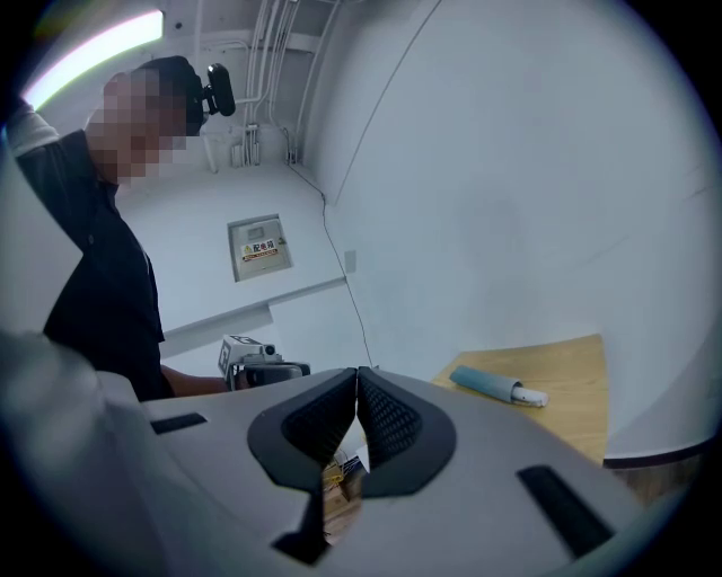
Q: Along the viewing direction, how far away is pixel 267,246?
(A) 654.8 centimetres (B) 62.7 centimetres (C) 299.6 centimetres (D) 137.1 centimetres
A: (D)
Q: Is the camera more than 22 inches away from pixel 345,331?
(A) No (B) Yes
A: (B)
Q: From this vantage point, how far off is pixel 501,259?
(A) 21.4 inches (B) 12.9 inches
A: (A)
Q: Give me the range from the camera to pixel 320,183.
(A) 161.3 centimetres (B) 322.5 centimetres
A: (A)
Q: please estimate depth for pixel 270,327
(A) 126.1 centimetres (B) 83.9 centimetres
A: (A)
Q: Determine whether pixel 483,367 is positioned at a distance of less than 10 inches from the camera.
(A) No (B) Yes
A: (A)
